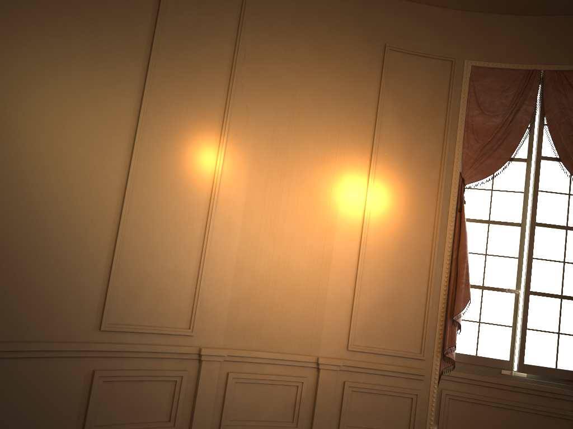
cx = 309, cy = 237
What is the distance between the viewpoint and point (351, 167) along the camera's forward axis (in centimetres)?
442

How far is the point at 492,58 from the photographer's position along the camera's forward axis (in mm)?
4657

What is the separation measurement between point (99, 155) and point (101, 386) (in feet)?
5.07

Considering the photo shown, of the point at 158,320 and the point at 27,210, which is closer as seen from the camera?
the point at 27,210

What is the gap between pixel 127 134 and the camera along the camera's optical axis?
3.44 meters

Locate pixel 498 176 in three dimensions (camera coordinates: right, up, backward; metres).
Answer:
(1.80, 0.58, -4.71)

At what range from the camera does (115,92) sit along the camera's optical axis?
3365mm

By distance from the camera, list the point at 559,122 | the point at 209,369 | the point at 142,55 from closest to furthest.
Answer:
the point at 142,55
the point at 209,369
the point at 559,122

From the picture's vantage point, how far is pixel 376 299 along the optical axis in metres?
4.37

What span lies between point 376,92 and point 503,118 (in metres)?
1.18

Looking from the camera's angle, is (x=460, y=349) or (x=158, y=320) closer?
(x=158, y=320)

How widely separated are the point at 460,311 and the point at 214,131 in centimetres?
253

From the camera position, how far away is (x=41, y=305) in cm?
303

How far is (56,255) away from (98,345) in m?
0.65

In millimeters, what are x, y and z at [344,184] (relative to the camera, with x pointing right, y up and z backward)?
(315, 473, -4397)

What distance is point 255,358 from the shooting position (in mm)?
3996

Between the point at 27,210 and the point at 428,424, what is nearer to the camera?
the point at 27,210

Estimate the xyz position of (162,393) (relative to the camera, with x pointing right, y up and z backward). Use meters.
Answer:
(-1.07, -1.14, -3.62)

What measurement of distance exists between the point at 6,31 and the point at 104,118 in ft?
2.37

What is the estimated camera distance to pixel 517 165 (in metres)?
4.69

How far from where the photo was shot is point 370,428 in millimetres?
4254

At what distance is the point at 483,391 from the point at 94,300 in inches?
133

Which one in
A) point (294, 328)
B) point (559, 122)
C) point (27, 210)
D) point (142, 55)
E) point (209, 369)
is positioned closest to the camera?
point (27, 210)
